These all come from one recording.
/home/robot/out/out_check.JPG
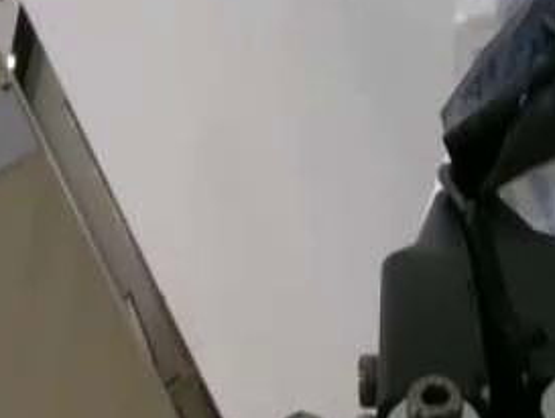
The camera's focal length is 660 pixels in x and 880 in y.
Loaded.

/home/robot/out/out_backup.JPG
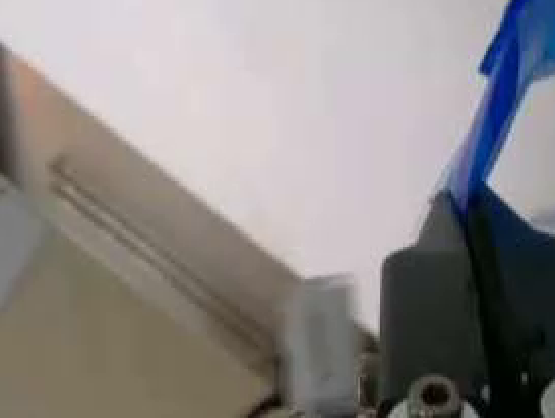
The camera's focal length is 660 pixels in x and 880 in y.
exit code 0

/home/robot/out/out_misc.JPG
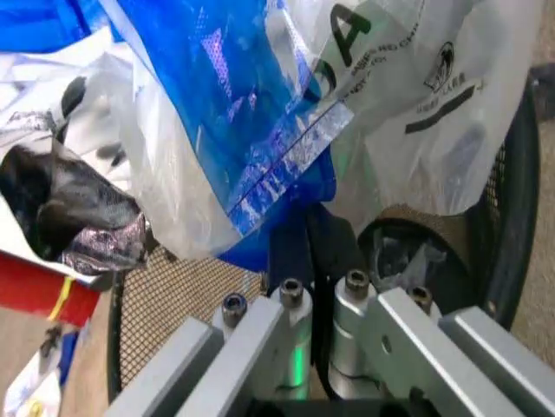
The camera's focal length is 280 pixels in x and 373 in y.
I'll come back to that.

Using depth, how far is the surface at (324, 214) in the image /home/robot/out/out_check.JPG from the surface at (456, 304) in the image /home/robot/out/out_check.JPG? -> 52.9 centimetres
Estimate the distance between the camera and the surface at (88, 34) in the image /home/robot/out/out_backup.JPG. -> 79.4 centimetres
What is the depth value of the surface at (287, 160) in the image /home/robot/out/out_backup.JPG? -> 74.7 centimetres
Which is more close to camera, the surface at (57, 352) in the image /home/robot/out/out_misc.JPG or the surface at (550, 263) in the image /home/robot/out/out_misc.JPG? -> the surface at (550, 263) in the image /home/robot/out/out_misc.JPG
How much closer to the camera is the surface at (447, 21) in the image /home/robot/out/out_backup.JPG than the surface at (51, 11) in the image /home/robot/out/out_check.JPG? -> 35.0 centimetres
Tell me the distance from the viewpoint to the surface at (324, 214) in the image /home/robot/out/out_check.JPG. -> 63.6 centimetres
